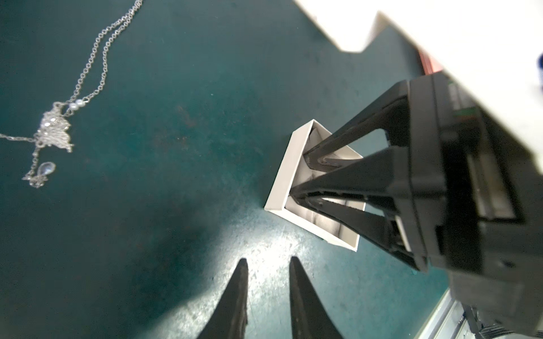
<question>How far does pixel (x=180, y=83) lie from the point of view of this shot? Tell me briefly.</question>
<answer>In this image, the depth of pixel (x=180, y=83) is roughly 13.9 centimetres.</answer>
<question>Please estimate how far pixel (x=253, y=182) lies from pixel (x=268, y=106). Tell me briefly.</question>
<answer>The straight-line distance between pixel (x=253, y=182) and pixel (x=268, y=106) is 6.6 centimetres.</answer>
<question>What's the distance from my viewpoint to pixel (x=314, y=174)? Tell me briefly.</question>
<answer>Pixel (x=314, y=174) appears at a camera distance of 17.4 centimetres.</answer>
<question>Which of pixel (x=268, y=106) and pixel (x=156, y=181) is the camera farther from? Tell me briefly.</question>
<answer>Of pixel (x=268, y=106) and pixel (x=156, y=181), the camera is farther from pixel (x=268, y=106).</answer>
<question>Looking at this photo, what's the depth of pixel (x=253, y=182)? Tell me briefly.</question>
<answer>The estimated depth of pixel (x=253, y=182) from the camera is 15.1 centimetres.</answer>
